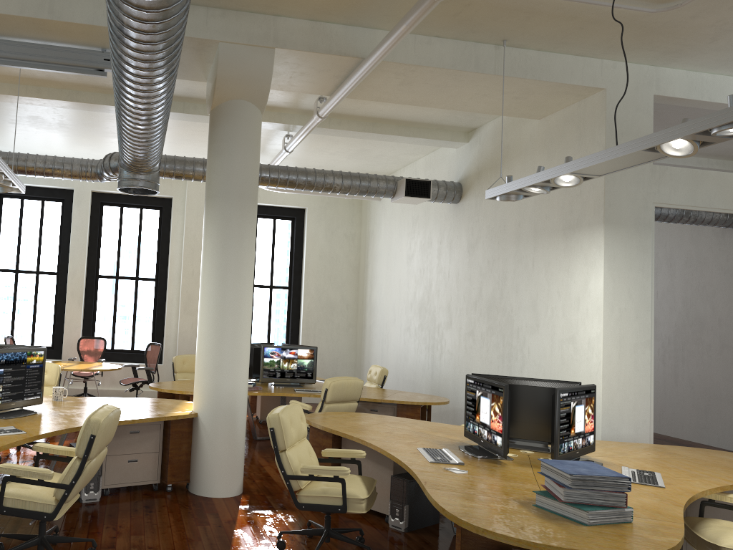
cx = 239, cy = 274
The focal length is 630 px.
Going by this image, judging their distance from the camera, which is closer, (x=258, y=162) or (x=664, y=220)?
(x=258, y=162)

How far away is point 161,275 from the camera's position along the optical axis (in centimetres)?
1262

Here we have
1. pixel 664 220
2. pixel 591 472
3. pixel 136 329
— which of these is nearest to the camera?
pixel 591 472

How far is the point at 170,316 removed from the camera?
12408 millimetres

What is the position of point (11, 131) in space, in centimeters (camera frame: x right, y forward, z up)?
(-369, 1024, 231)

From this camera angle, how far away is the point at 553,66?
20.7 feet

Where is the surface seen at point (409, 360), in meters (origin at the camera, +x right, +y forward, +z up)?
(2.80, 10.49, -1.41)

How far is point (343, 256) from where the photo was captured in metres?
13.1

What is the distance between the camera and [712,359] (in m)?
10.2

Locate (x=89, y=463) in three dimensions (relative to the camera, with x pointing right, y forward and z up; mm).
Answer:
(-927, 3907, -1161)

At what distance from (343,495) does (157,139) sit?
3885 millimetres

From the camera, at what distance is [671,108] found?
7.67 m

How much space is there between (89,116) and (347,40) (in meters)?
4.57

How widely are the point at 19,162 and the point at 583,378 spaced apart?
24.2 ft

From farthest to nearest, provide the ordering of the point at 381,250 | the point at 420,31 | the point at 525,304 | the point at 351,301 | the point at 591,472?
the point at 351,301 → the point at 381,250 → the point at 525,304 → the point at 420,31 → the point at 591,472

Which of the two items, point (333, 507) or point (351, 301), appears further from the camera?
point (351, 301)

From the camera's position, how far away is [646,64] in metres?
6.46

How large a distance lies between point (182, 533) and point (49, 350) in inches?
317

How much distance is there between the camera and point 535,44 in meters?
6.16

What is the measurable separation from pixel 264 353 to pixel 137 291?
15.5 feet

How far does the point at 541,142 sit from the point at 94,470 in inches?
243

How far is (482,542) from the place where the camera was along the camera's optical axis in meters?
3.34

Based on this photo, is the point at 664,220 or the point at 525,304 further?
the point at 664,220
